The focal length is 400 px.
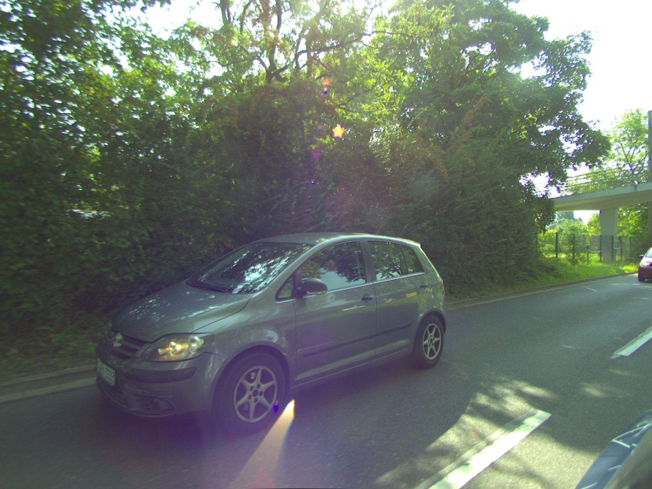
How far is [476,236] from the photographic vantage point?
36.8 ft

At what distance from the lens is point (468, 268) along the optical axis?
35.8 feet

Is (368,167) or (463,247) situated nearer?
(368,167)

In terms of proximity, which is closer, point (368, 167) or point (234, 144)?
point (234, 144)

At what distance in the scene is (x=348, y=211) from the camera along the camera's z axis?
7742mm

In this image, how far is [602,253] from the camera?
2567 cm

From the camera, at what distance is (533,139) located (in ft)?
51.1

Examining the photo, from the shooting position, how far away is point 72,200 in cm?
493

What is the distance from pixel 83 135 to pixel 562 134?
19.1 meters

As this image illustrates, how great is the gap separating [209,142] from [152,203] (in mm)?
1591

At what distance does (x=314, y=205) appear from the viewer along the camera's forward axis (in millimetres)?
7085

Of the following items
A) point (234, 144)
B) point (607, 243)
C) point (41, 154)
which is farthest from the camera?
point (607, 243)

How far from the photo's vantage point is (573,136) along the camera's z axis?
16.4m

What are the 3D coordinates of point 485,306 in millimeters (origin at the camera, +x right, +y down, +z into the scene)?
(3607, 1353, 9441)

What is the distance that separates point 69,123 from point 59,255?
62.4 inches

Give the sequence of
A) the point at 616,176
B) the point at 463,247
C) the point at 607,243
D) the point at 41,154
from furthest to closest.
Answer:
the point at 616,176, the point at 607,243, the point at 463,247, the point at 41,154

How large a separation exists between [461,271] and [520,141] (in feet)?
25.3

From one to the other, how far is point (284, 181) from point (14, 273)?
396cm

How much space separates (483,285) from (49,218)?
1045 cm

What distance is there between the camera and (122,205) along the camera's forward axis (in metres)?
5.18

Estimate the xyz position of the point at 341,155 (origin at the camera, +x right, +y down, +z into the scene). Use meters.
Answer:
(0.29, -1.65, 7.83)

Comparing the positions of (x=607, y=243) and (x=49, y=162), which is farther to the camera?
(x=607, y=243)

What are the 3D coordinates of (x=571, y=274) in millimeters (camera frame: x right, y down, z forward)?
(9404, 1091, 16219)
